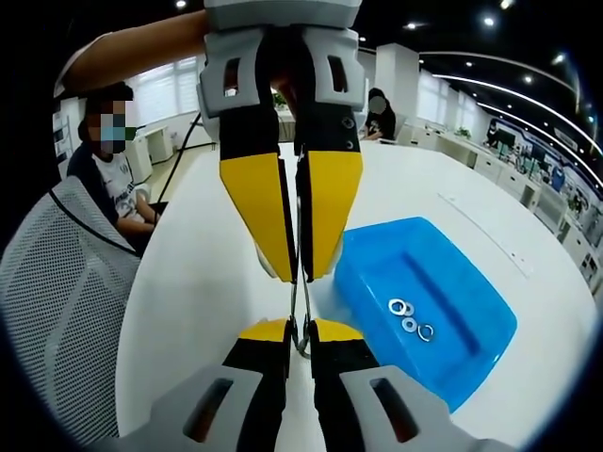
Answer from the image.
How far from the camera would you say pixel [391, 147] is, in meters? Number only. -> 0.73
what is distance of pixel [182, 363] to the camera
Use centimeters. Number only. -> 11
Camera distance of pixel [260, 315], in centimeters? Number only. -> 16
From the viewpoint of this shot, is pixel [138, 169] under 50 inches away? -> No
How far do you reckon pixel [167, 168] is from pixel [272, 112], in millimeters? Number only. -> 3842
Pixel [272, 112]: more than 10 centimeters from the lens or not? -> No
